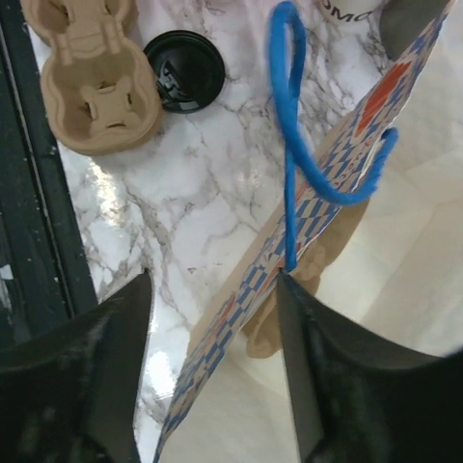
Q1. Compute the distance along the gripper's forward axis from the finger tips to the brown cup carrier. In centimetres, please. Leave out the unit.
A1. 29

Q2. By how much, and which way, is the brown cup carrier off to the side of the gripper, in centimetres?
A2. 13 left

